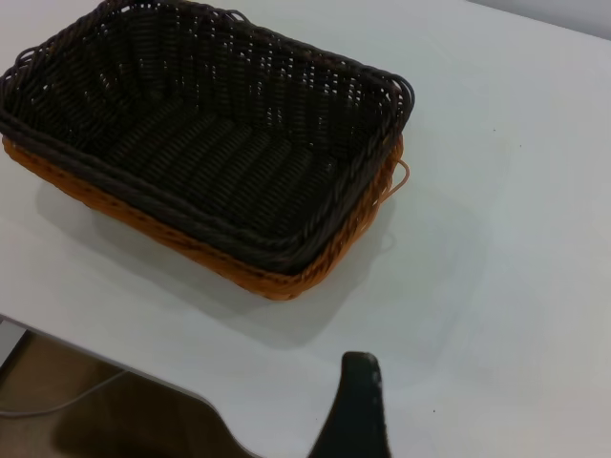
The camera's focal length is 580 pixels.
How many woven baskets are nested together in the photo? Two baskets
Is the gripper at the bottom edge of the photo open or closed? The gripper is open.
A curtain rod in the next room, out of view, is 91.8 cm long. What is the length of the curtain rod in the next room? 91.8 cm
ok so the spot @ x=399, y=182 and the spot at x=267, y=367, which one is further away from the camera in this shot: The spot @ x=399, y=182
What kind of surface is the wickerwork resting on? It is resting on a smooth white tabletop.
